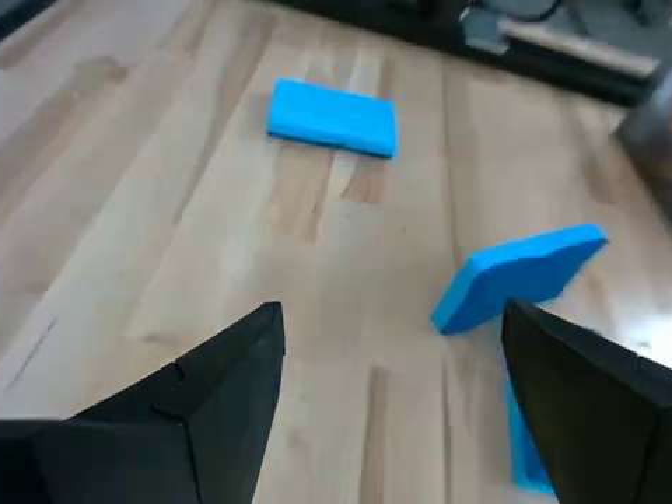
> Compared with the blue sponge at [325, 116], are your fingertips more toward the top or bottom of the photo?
The fingertips are nearer the bottom of the photo than the blue sponge at [325, 116].
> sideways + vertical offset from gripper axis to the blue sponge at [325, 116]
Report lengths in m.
Shift 0.038 metres left and 0.027 metres up.
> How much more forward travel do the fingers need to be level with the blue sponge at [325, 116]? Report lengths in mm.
286 millimetres in the pointing direction.
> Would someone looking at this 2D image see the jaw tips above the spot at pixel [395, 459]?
Yes.
